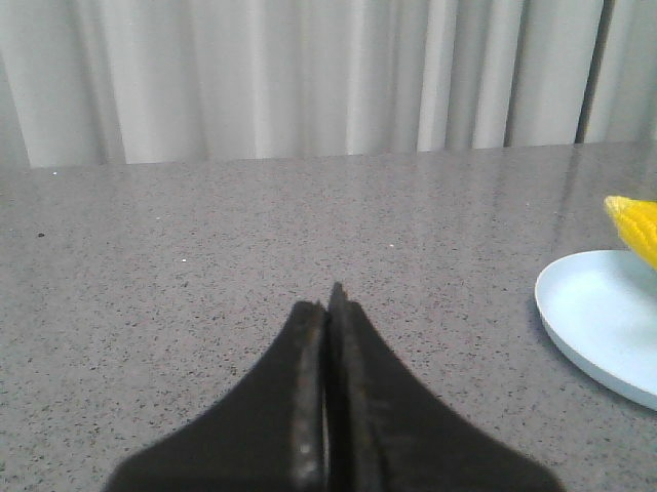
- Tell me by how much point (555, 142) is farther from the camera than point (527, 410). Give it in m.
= 0.467
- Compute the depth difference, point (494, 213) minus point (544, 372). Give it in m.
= 0.218
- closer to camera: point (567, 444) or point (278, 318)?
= point (567, 444)
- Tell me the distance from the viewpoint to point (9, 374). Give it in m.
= 0.341
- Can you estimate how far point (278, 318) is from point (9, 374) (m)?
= 0.185
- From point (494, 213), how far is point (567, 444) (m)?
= 0.304
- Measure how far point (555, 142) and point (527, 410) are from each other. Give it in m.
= 0.571
